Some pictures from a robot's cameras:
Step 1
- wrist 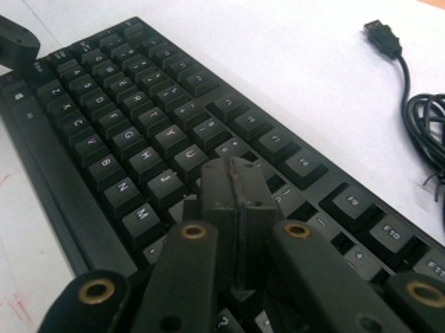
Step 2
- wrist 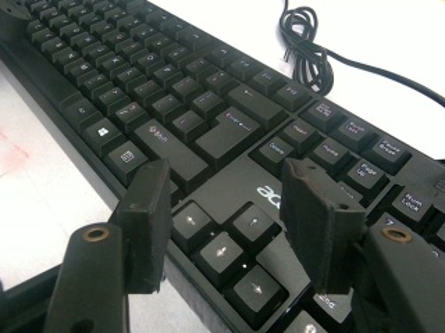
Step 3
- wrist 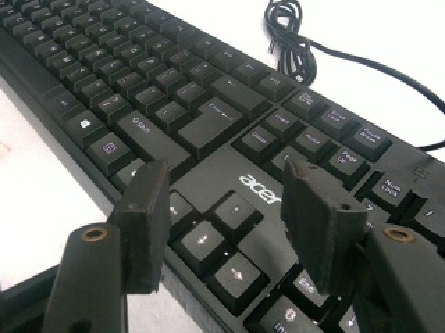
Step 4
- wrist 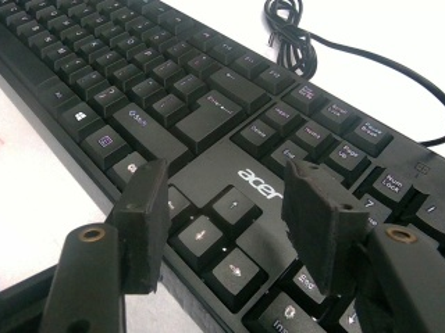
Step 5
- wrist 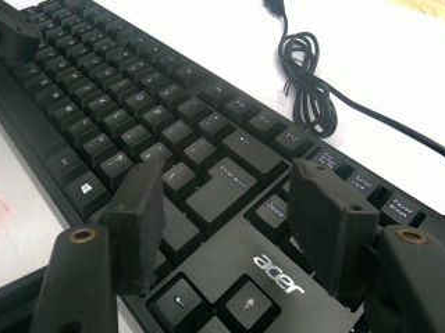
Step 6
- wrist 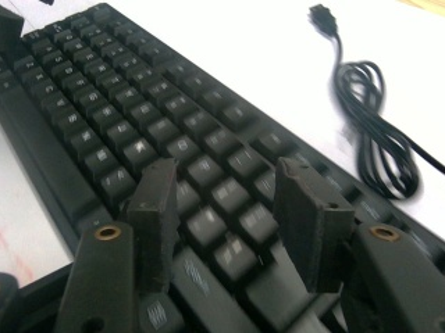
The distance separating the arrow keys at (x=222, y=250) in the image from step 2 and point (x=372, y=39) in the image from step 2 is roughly 23.9cm.
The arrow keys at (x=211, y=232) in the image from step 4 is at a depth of 12.0cm.
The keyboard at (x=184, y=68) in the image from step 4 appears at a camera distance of 18.1cm.
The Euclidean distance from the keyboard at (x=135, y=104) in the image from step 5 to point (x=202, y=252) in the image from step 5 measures 10.1cm.
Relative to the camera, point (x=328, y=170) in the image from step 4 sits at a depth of 14.2cm.
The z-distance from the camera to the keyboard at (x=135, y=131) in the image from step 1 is 16.5cm.
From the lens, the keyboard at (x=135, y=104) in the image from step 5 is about 18.2cm away.
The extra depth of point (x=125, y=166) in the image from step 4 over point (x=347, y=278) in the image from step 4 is 6.2cm.
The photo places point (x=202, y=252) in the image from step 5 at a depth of 13.1cm.
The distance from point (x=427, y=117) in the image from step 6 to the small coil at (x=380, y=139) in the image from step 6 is 6.0cm.
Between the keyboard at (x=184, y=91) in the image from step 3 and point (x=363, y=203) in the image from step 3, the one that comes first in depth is point (x=363, y=203) in the image from step 3.
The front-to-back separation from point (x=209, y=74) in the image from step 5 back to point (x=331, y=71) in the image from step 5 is 4.1cm.
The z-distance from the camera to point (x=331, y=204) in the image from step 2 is 7.3cm.
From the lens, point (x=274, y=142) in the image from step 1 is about 15.9cm away.
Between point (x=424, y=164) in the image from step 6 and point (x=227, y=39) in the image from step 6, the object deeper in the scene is point (x=227, y=39) in the image from step 6.
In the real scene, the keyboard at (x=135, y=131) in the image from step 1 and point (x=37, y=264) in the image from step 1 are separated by 8.4cm, point to point.
